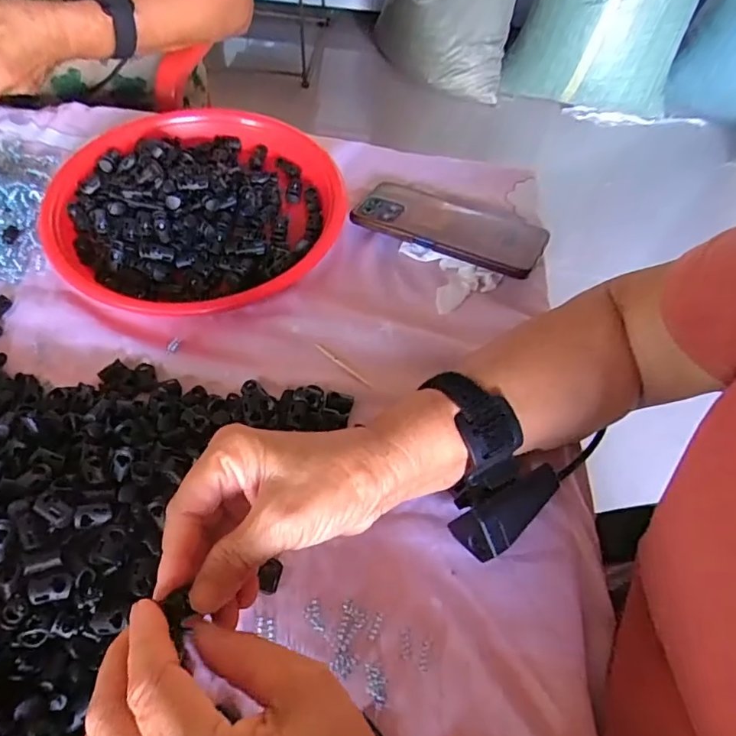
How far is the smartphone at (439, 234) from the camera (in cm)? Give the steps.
Opposite edges: (363, 198), (541, 257)
Actual size parallel to the image plane ≈ 16.8 cm
Size in the image = sqrt((541 - 363)^2 + (257 - 198)^2) = 188 px
Focal length ≈ 520 px
Distance = focal length * actual size / size in the image = 520 * 16.8 / 188 = 46.5 cm
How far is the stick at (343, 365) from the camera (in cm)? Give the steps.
Opposite edges: (315, 344), (370, 388)
Actual size parallel to the image plane ≈ 5.3 cm
Size in the image = sqrt((370 - 315)^2 + (388 - 344)^2) = 70 px
Distance = focal length * actual size / size in the image = 520 * 5.3 / 70 = 39.4 cm
